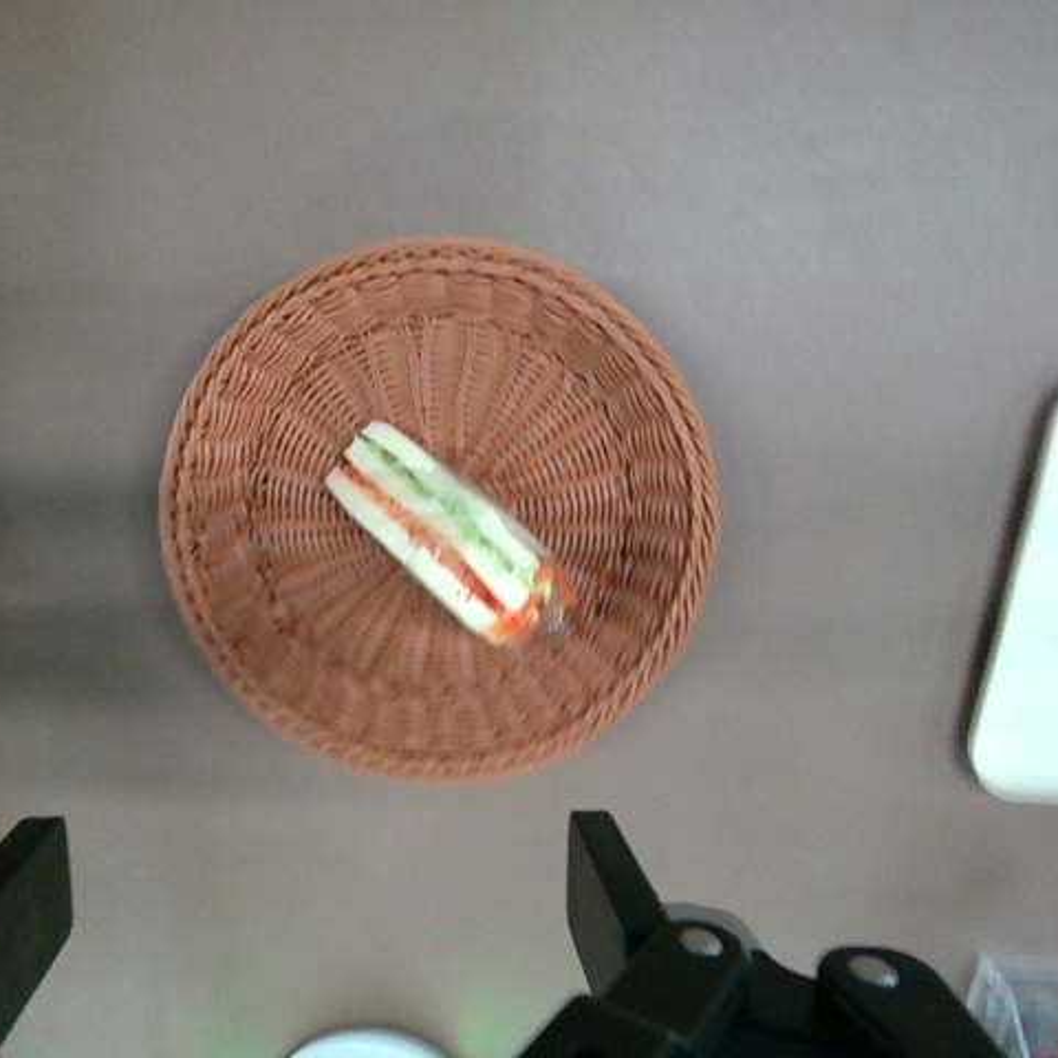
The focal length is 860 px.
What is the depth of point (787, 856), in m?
0.563
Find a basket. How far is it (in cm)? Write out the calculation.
Location: (483, 347)
Endpoints: (244, 315), (634, 704)
Apparent size = √((634 - 244)² + (704 - 315)²) = 551 px
Actual size ≈ 29.4 cm
Depth = focal length · actual size / apparent size = 860 · 29.4 / 551 = 45.9 cm
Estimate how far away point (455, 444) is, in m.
0.482
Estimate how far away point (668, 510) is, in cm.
46.5
